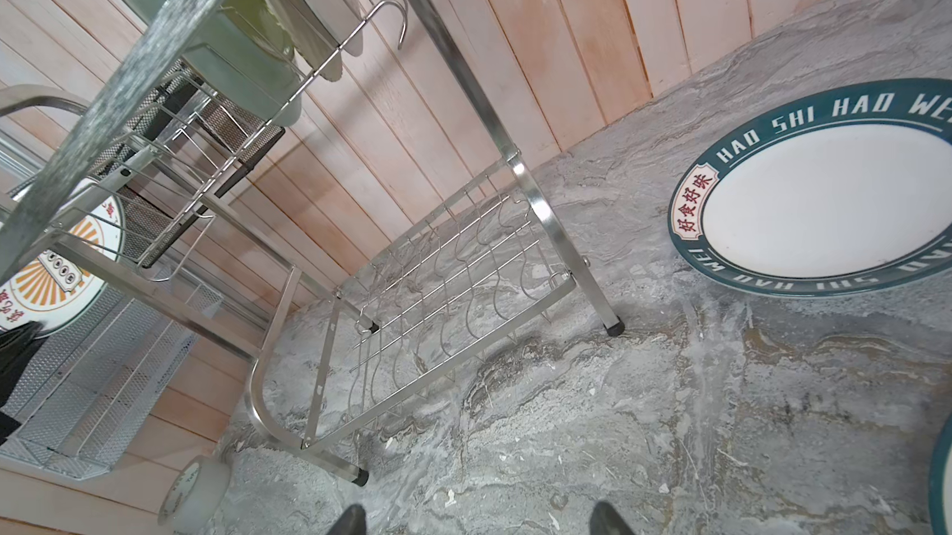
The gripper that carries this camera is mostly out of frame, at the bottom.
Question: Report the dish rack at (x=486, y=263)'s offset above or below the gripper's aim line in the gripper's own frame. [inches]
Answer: down 3.6 in

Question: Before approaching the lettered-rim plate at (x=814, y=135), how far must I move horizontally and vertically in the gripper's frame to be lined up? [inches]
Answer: right 11.4 in, then up 2.7 in

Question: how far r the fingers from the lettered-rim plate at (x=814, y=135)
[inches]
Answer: 16.1 in

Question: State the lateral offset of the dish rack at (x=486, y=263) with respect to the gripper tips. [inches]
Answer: right 0.7 in

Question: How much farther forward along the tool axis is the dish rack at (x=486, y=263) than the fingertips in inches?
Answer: 16.8 in

